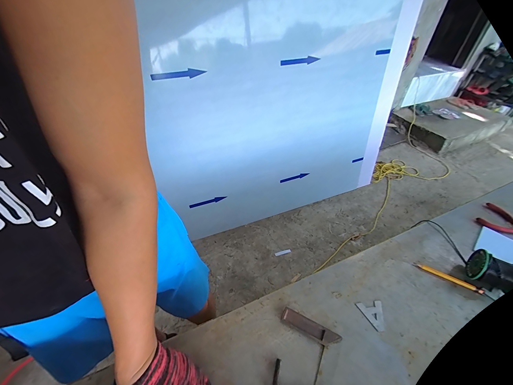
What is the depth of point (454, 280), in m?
0.49
